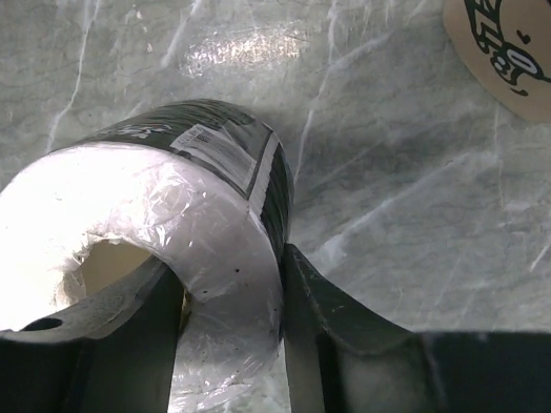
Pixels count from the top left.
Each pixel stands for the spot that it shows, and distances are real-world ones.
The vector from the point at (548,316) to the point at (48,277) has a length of 9.4 inches.
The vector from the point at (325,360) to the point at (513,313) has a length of 8.1 inches.
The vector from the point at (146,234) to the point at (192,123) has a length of 1.9 inches.
